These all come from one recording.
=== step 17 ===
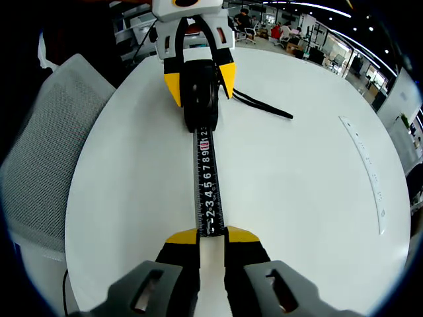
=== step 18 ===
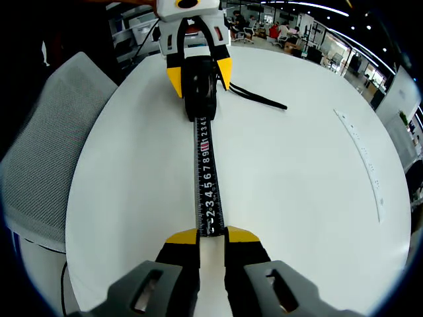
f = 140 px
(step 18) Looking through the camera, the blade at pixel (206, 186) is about 5.4 in away.
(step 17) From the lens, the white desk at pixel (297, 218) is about 5.2 in away.
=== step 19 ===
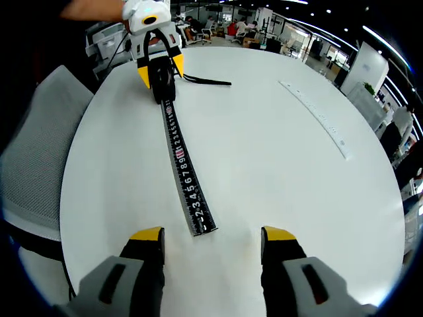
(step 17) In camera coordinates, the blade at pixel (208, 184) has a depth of 5.4 in.
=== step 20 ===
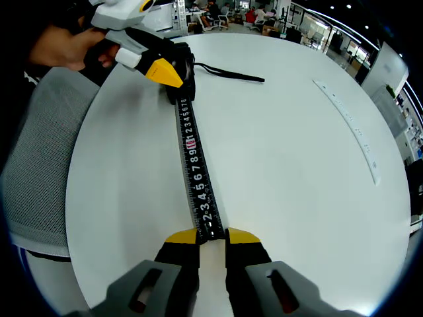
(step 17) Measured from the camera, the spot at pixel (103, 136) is 7.7 in away.
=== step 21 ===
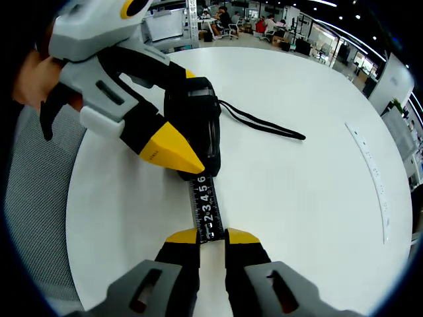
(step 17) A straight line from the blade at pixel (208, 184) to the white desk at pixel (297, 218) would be 4.4 in long.
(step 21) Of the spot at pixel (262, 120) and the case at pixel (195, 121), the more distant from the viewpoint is the spot at pixel (262, 120).
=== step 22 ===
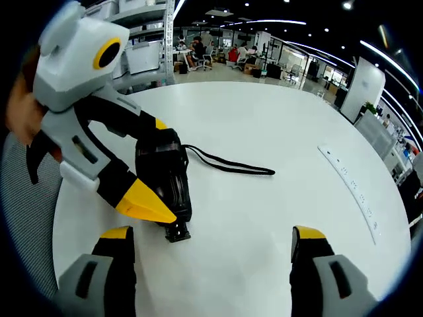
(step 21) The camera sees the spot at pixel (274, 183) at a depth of 5.9 in.
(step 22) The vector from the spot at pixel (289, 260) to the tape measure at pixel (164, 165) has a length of 6.9 in.
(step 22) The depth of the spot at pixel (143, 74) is 32.1 in.
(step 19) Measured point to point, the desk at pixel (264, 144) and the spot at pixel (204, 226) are 5.9 in apart.
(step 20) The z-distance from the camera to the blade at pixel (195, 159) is 5.4 in.
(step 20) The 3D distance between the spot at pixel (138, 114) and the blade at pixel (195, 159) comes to 5.6 in.
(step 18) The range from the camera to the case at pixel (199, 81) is 6.2 in.
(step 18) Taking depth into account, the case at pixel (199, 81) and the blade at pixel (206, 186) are 5.1 in apart.
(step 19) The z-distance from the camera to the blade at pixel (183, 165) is 6.5 in.
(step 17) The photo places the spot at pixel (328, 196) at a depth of 5.6 in.
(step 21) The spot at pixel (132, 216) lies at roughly 5.2 in from the camera.
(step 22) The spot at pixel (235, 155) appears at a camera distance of 8.9 in.
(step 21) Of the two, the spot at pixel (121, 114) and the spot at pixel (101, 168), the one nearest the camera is the spot at pixel (121, 114).
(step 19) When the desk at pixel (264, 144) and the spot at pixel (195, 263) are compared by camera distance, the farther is the desk at pixel (264, 144).
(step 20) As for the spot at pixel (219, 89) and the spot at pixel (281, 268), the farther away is the spot at pixel (219, 89).
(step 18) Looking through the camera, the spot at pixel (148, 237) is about 4.9 in away.
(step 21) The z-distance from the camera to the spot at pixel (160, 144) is 3.2 in.
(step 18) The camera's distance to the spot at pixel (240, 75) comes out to 11.2 in.
